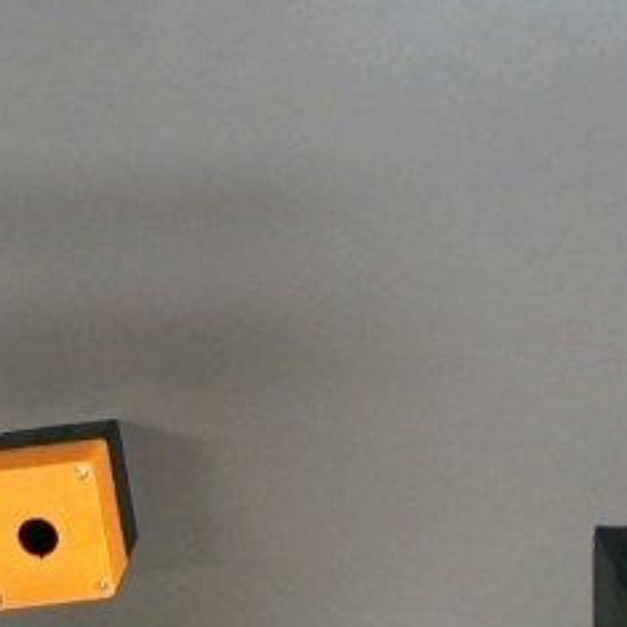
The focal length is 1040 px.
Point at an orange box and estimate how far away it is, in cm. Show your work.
Location: (46, 500)
Opposite edges: (36, 431), (62, 600)
Size in the image = √((62 − 36)² + (600 − 431)²) = 171 px
True size ≈ 9.1 cm
Depth = focal length × true size / size in the image = 1040 × 9.1 / 171 = 55.3 cm
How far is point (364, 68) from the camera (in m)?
0.578
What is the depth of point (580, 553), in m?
0.615
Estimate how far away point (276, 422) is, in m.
0.604
